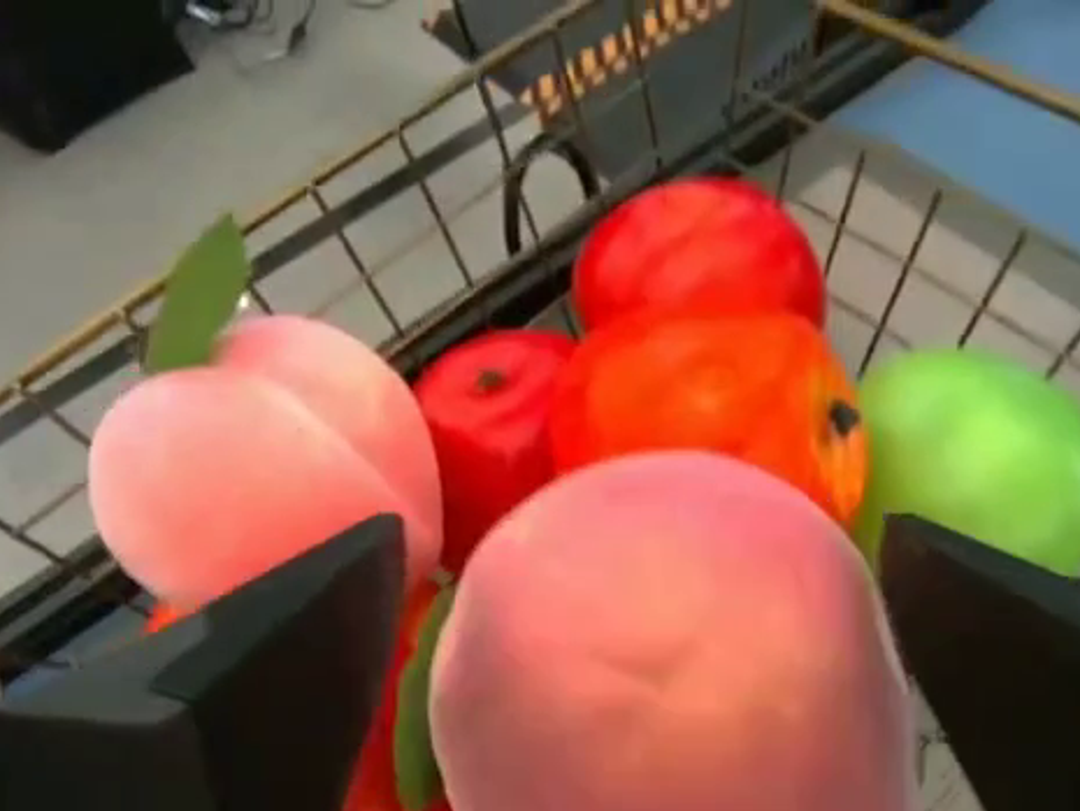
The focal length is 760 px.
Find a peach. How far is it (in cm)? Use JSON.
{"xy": [672, 686], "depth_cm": 9.1}
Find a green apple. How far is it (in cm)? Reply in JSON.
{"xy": [997, 463], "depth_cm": 16.4}
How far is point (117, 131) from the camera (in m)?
1.854
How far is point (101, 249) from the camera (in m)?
1.648
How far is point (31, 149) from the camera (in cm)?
187.0
